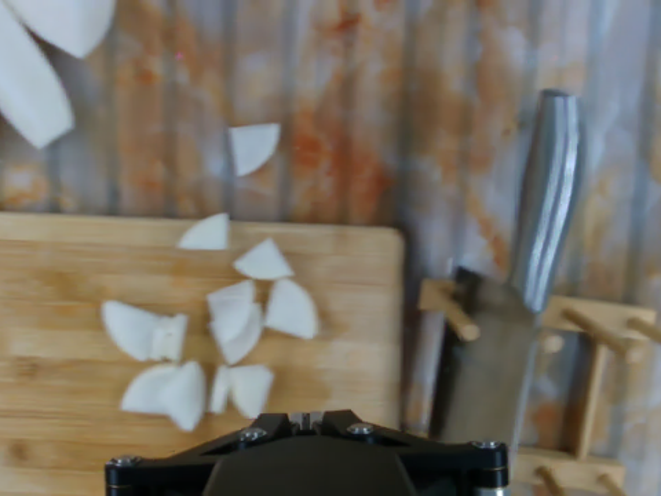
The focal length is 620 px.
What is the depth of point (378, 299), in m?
0.42
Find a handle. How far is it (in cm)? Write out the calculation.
Pixel: (550, 183)
Edges: (525, 305), (569, 95)
Apparent size = sqrt((569 - 525)^2 + (305 - 95)^2) = 215 px
Physical size ≈ 11.1 cm
Depth = focal length * physical size / apparent size = 620 * 11.1 / 215 = 32.0 cm
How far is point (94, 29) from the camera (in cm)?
40.1
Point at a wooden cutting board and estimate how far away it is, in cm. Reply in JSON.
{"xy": [29, 372], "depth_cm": 42.9}
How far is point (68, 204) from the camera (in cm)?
43.1
